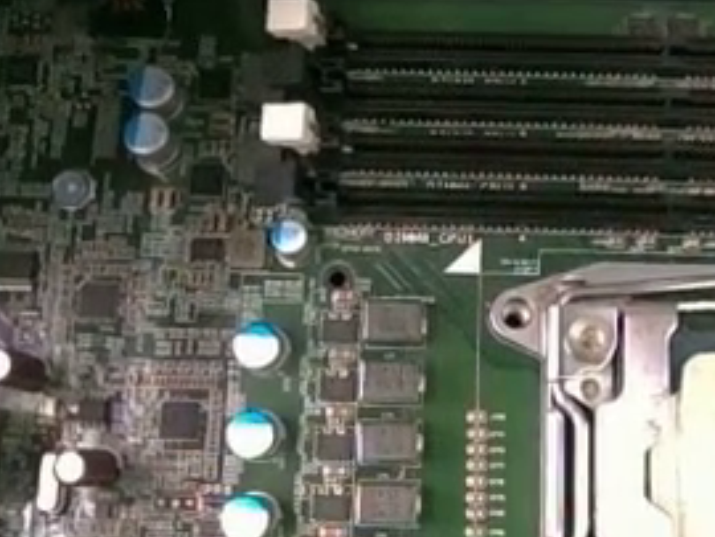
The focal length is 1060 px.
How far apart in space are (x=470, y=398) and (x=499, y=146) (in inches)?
1.81

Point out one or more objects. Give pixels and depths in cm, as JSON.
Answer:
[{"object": "cpu cover", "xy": [610, 458], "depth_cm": 17.5}]

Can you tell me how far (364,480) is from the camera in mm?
180

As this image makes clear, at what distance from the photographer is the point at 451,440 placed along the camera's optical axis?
18.3 cm

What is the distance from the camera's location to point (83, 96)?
0.665ft

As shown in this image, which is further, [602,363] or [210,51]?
[210,51]

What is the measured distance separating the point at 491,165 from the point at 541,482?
5.7cm

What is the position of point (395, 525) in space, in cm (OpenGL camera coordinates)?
(0.7, -4.3, -17.7)

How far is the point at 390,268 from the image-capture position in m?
0.191

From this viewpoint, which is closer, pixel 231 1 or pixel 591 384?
pixel 591 384

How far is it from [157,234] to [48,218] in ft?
0.067

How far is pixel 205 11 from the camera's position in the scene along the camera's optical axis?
0.669 ft

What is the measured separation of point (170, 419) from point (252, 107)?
0.059 metres

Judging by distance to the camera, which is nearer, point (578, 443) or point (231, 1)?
point (578, 443)

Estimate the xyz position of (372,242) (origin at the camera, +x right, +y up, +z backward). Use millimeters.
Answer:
(3, 5, -192)

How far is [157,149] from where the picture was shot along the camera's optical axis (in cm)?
19.1

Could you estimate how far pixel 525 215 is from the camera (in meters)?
0.189

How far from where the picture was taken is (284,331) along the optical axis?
19.0 centimetres
